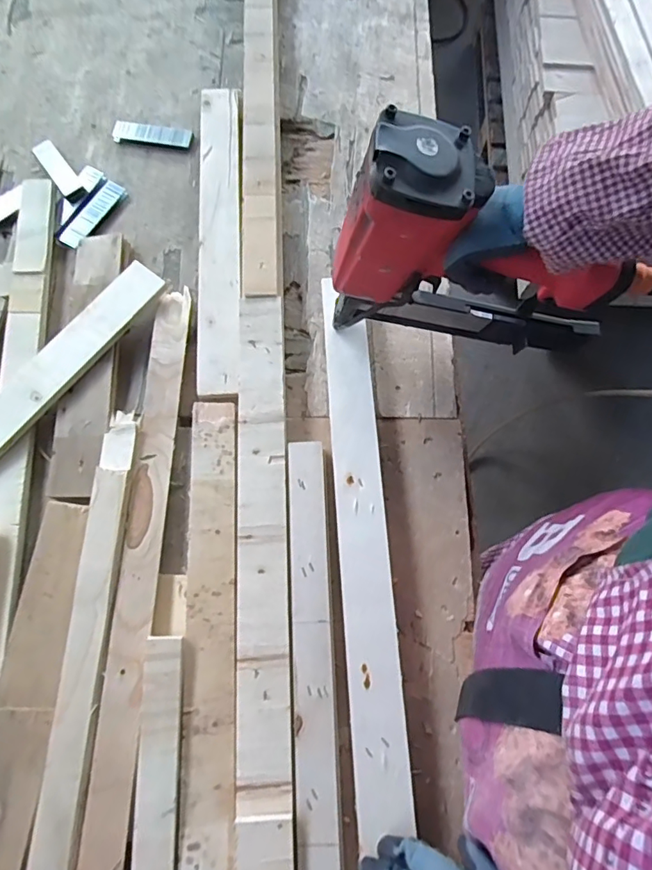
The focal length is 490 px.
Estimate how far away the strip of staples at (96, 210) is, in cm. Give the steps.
Opposite edges: (119, 185), (62, 245)
Real size ≈ 10.7 cm
Apparent size = √((119 − 62)² + (245 − 185)²) = 83 px
Distance = focal length × real size ÷ apparent size = 490 × 10.7 ÷ 83 = 63.2 cm
